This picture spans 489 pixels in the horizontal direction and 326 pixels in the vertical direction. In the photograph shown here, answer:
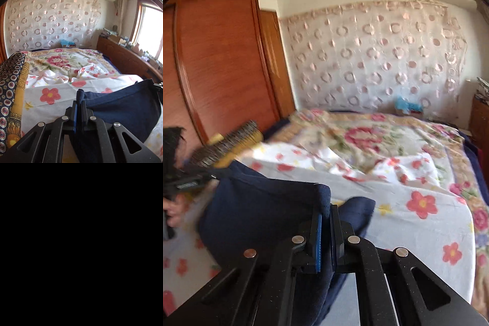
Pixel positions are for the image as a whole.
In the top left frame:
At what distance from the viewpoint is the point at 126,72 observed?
126.8 cm

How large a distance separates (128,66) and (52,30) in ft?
5.478

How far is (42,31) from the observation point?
1203 mm

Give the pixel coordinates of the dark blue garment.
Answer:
(125,110)

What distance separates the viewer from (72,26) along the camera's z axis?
139.8 cm

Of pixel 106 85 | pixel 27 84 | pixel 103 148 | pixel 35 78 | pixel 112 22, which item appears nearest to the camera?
pixel 103 148

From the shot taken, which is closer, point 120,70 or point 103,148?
point 103,148

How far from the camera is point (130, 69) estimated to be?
118.4 cm

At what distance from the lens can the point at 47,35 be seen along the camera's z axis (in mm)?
1313

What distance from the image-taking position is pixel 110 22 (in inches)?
59.79

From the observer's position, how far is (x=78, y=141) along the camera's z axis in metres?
0.090

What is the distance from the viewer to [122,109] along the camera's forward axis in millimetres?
143

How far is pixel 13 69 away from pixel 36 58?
0.800 metres

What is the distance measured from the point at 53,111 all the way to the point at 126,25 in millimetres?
2118

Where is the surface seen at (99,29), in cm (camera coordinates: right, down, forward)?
(46.9, -131.8, 161.8)

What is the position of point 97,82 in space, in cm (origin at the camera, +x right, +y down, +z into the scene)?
(5.2, 0.3, 24.4)

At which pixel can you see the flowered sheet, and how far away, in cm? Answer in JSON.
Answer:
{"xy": [51, 108], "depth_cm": 15.1}

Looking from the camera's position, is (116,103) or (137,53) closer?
(116,103)

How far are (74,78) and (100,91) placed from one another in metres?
0.358
